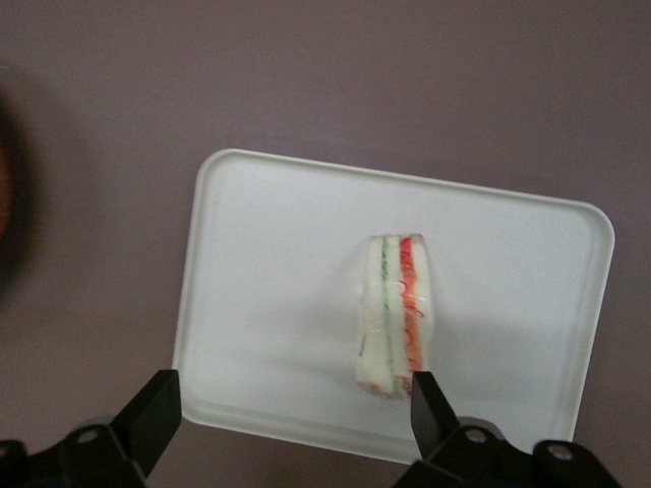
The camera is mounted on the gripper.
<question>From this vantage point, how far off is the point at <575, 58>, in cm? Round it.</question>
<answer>Estimated at 35 centimeters.</answer>
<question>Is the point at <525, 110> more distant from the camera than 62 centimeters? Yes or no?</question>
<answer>No.</answer>
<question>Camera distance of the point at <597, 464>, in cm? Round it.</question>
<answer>The depth is 9 centimeters.</answer>
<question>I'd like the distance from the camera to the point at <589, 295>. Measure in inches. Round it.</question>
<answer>The depth is 14 inches.</answer>
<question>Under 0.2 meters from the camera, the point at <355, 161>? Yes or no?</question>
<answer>No.</answer>
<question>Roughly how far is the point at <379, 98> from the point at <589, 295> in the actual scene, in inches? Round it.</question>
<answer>10 inches</answer>
